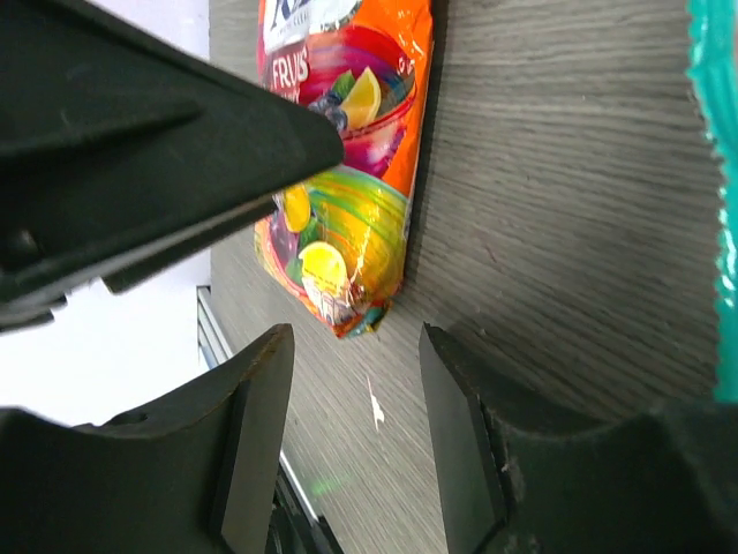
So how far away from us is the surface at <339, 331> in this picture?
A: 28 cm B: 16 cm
B
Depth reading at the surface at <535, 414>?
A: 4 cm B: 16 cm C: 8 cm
C
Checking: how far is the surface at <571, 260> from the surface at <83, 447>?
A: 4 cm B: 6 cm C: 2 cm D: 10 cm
D
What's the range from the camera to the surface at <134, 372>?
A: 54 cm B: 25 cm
A
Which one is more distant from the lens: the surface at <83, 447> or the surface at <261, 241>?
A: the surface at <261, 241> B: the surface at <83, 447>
A
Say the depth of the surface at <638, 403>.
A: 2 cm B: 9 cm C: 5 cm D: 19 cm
B
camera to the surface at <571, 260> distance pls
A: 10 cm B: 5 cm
A
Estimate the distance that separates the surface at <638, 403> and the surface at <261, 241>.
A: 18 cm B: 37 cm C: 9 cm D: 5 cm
A
